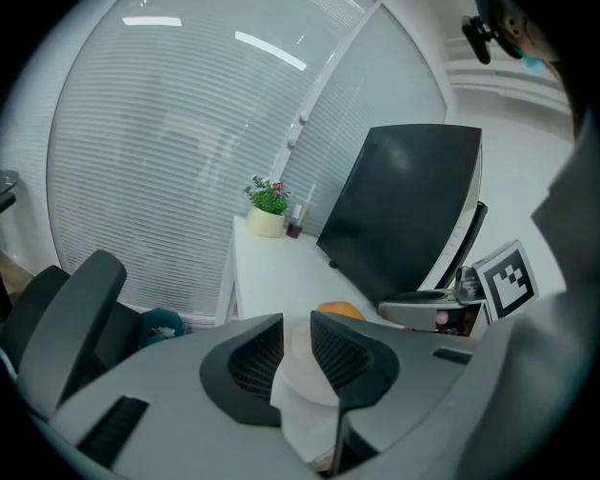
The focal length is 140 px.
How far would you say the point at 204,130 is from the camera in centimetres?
35.1

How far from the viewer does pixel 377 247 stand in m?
0.319

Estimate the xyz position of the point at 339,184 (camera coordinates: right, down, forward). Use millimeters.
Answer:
(194, -275, 668)

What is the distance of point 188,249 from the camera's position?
50.5cm

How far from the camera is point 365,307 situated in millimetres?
308

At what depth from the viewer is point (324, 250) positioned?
0.476m

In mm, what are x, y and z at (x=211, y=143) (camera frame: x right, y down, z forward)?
(-293, -324, 382)

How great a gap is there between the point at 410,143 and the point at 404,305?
379 mm

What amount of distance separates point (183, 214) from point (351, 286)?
626 millimetres

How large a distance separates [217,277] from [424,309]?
74.0 cm

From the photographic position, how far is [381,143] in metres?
0.344

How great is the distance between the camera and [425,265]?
0.222 m

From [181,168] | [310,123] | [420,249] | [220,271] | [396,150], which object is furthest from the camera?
[220,271]

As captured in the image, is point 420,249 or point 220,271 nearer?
point 420,249

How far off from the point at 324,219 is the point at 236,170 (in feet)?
1.529

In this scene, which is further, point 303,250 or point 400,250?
point 303,250

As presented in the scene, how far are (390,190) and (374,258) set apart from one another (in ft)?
0.563

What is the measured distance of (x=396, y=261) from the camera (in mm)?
273

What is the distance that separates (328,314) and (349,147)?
2.378 ft

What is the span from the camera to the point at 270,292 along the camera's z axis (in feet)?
0.765

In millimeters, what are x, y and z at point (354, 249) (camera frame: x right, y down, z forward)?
(148, 25, 375)

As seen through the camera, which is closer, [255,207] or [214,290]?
[255,207]

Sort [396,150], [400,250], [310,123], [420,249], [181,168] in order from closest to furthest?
[420,249] < [400,250] < [396,150] < [181,168] < [310,123]
